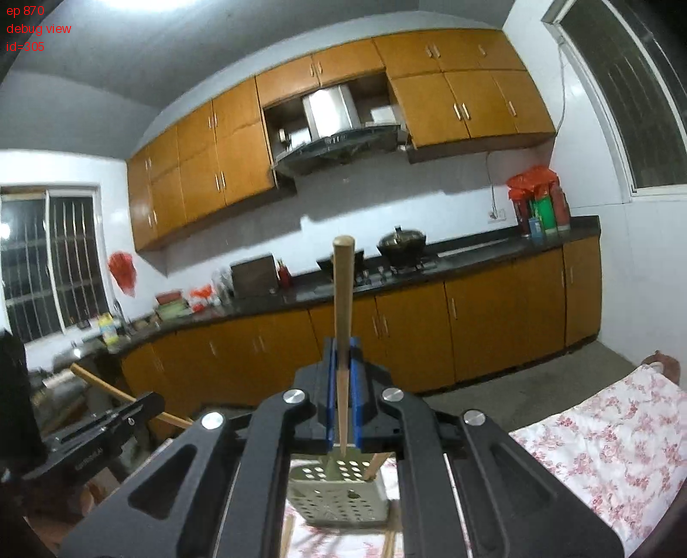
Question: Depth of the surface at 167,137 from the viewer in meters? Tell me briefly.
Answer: About 1.70m.

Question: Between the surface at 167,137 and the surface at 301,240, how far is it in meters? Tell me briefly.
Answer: 1.58m or so.

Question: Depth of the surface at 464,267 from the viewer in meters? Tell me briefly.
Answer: About 1.29m from the camera.

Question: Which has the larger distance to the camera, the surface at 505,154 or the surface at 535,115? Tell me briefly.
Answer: That would be the surface at 505,154.

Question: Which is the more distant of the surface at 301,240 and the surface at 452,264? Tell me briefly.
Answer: The surface at 301,240 is farther.

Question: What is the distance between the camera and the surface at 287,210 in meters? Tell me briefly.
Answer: That's 2.02m.

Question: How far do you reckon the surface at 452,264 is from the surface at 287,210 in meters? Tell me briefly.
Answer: They're about 1.31m apart.

